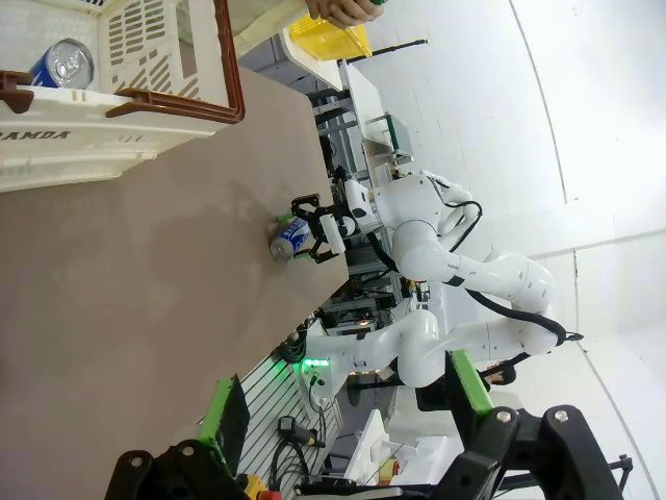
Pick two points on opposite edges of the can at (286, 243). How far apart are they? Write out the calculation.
Actual size ≈ 10.1 cm
Edge pixels: (274, 257), (307, 223)
Size in pixels = √((307 − 274)² + (257 − 223)²) = 47 px
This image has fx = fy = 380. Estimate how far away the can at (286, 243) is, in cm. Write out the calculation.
Depth = focal length × actual size ÷ size in pixels = 380 × 10.1 ÷ 47 = 81.7 cm
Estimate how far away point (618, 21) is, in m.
3.130
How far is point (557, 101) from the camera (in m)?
3.730
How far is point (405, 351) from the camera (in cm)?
94.5
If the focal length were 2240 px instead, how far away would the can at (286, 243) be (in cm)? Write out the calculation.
Depth = focal length × actual size ÷ size in pixels = 2240 × 10.1 ÷ 47 = 481.4 cm
